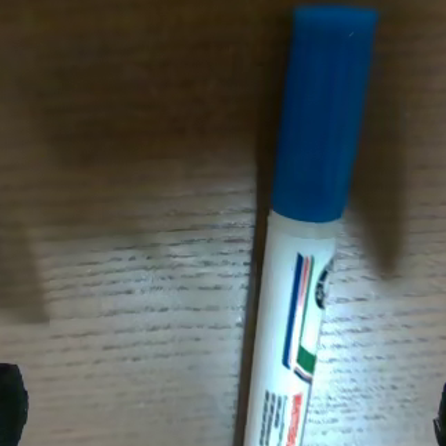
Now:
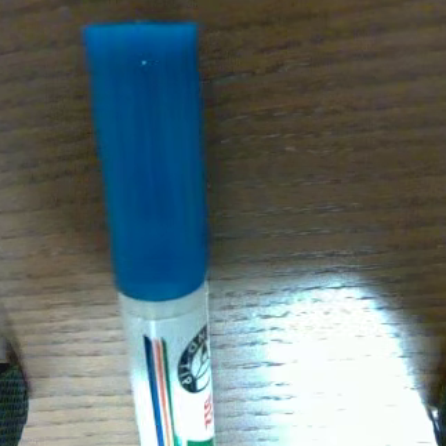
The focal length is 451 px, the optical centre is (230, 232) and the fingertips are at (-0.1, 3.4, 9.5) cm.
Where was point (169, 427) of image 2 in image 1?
[297, 339]
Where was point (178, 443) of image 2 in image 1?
[300, 356]
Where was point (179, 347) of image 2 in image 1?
[320, 265]
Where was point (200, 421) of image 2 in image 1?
[316, 337]
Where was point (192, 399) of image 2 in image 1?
[317, 315]
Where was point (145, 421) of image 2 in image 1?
[278, 334]
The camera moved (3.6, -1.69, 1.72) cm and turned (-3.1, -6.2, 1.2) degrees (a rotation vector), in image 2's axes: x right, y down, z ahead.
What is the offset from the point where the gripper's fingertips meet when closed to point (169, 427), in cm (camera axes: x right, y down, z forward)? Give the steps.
In image 1: (297, 339)
Lens distortion: small
Corrected for the turn = (297, 339) rotated by (3.1, 6.2, -1.2) degrees = (349, 314)
Parallax in x = 349 - 169 = 180 px
Pixels from centre = 349 - 230 = 119 px
Depth = (focal length * move right - pixels from centre * move ahead) / parallax = (451 * 3.6 - 119 * 1.72) / 180 = (1623.6 - 204.68) / 180 = 1418.92 / 180 = 7.9 cm
Right of the camera = (x - centre x) * depth / focal length = (169 - 230) * 7.9 / 451 = -1.1 cm
Down from the camera = (y - centre y) * depth / focal length = (427 - 232) * 7.9 / 451 = 3.4 cm
From the fingertips = (right, down, depth) - fingertips = (-1.1, 3.4, 7.9) - (-0.1, 3.4, 9.5) = (-1.0, 0.0, -1.6) cm
Between the fingers? yes
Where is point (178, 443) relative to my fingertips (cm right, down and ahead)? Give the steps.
In image 1: (300, 356)
Lens distortion: small
Corrected for the turn = (300, 356) rotated by (3.1, 6.2, -1.2) degrees = (352, 331)
Parallax in x = 352 - 178 = 174 px
Pixels from centre = 352 - 230 = 122 px
Depth = (focal length * move right - pixels from centre * move ahead) / parallax = (451 * 3.6 - 122 * 1.72) / 174 = (1623.6 - 209.84) / 174 = 1413.76 / 174 = 8.1 cm
Right of the camera = (x - centre x) * depth / focal length = (178 - 230) * 8.1 / 451 = -0.9 cm
Down from the camera = (y - centre y) * depth / focal length = (443 - 232) * 8.1 / 451 = 3.8 cm
From the fingertips = (right, down, depth) - fingertips = (-0.9, 3.8, 8.1) - (-0.1, 3.4, 9.5) = (-0.8, 0.4, -1.4) cm
Between the fingers? yes
